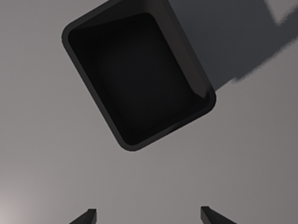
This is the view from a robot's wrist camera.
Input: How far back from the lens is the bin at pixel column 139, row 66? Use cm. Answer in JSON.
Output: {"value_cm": 23.9}
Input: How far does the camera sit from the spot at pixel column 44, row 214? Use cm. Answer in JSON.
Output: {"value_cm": 25.2}
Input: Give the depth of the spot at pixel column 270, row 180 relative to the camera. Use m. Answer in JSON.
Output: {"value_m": 0.251}
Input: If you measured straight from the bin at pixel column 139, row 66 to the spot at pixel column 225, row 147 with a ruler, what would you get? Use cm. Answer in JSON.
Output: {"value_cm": 14.3}
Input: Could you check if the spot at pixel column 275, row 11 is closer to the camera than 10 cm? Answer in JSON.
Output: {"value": false}
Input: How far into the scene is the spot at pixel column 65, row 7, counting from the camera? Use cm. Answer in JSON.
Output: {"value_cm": 23.8}
